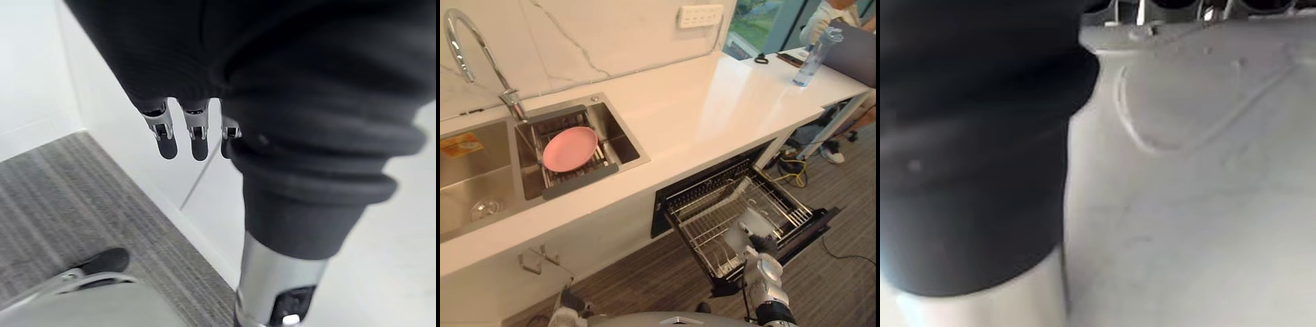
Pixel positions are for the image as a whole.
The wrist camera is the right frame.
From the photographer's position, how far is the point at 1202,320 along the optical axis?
0.086 meters

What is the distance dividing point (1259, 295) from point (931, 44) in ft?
0.232

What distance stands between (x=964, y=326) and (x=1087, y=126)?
4.4 cm

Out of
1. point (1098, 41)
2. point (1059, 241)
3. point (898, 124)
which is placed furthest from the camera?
point (1098, 41)

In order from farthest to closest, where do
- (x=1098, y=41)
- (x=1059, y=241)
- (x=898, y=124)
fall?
(x=1098, y=41) > (x=1059, y=241) > (x=898, y=124)

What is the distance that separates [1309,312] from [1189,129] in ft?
0.129

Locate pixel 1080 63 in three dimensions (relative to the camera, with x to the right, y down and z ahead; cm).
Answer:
(-0.3, -1.4, 6.2)

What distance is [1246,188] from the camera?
0.274 ft

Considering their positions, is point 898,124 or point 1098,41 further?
point 1098,41

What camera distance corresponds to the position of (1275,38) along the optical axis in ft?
0.286

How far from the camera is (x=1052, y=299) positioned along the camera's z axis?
0.073 meters

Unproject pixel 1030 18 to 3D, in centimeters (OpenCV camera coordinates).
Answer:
(-0.8, -1.7, 5.3)

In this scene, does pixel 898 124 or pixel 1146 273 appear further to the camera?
pixel 1146 273

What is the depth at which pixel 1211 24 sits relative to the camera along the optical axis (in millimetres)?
90

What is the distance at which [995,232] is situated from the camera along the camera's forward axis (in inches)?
2.42

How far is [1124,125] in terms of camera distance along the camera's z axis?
3.50 inches

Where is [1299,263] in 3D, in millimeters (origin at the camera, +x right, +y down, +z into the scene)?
(36, 18, 83)

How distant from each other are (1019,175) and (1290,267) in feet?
0.176

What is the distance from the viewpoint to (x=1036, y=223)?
6.5cm

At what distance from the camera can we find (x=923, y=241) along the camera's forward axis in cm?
5.9

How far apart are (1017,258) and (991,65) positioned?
0.095 ft
